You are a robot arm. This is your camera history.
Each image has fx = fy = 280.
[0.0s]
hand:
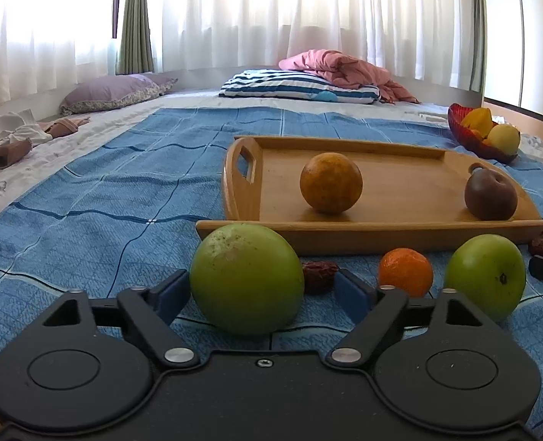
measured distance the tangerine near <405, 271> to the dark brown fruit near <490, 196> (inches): 6.5
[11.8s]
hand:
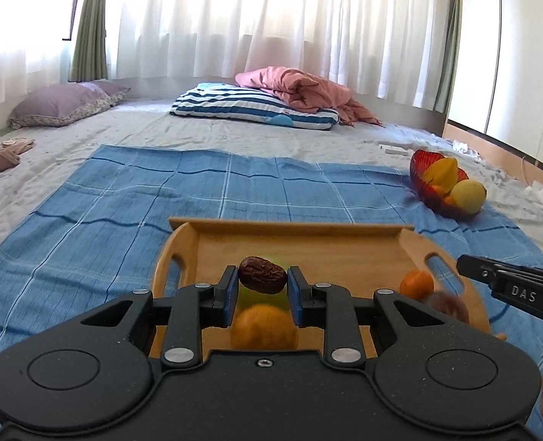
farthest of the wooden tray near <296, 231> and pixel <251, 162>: pixel <251, 162>
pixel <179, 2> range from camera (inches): 46.8
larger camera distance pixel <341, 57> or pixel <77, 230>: pixel <341, 57>
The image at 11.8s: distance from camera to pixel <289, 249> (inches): 14.5
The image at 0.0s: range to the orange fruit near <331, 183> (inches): 8.6
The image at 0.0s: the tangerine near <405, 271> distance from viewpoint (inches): 5.9
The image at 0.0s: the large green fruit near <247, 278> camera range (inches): 4.9
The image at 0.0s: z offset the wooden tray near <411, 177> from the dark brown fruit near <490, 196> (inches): 4.5
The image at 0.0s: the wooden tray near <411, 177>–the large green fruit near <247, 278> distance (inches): 11.6
